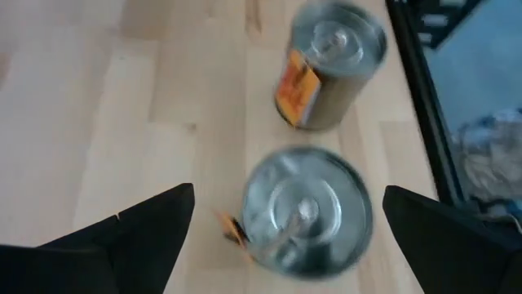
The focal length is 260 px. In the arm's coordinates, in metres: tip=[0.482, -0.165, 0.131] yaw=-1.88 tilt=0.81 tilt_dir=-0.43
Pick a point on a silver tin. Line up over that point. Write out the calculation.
Silver tin: at (306, 207)
Spot straight below the gripper: (273, 216)
Offset right in the picture ≈ 0.019 m
Offset up in the picture ≈ 0.005 m
Picture right, in the arm's axes = (cos(yaw), sin(yaw)) = (cos(-1.88), sin(-1.88)) = (-0.304, -0.953)
Picture up, in the arm's axes = (-sin(yaw), cos(yaw)) = (0.953, -0.304)
Move = offset right · picture right + offset up · picture up = 0.019 · (-0.304, -0.953) + 0.005 · (0.953, -0.304) = (-0.001, -0.020) m
New position = tip + move = (0.482, -0.165) + (-0.001, -0.020) = (0.481, -0.185) m
Length of the move = √((-0.001)² + (-0.020)²) = 0.02002 m
Already lined up (within 0.02 m)? 0.02002 ≥ 0.02, so no
